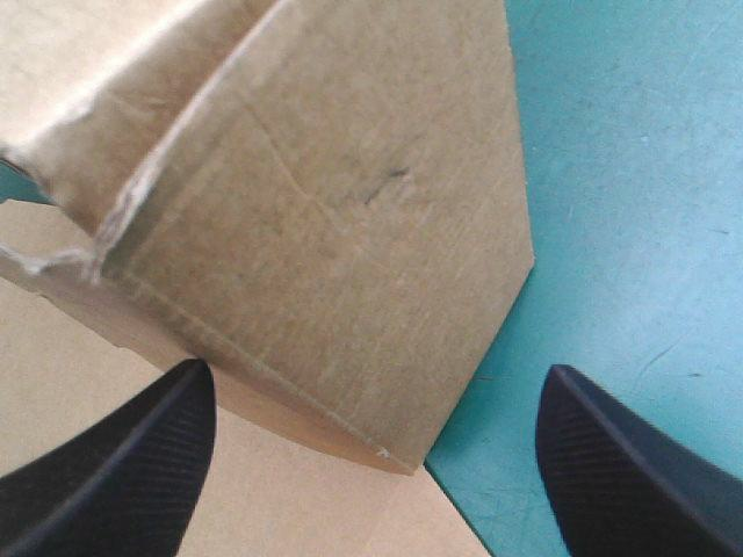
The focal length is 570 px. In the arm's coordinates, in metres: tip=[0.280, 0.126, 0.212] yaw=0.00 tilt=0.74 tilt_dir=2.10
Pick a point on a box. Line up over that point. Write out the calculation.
Box: at (290, 174)
Where the gripper would land: (503, 405)
Gap right in the image ~ -0.001 m
Gap up in the image ~ 0.039 m
Image right, in the arm's axes = (cos(yaw), sin(yaw)) = (cos(0.00), sin(0.00)) = (1.000, 0.000)
Image up, in the arm's axes = (-sin(yaw), cos(yaw)) = (0.000, 1.000)
Move = gap right * image right + gap up * image up = -0.001 * (1.000, 0.000) + 0.039 * (0.000, 1.000) = (-0.001, 0.039) m
Target = tip + move = (0.280, 0.126) + (-0.001, 0.039) = (0.279, 0.165) m
Length of the move = sqrt((-0.001)**2 + 0.039**2) = 0.039 m
Lined up before the move (within 0.02 m)? 0.039 >= 0.02, so no
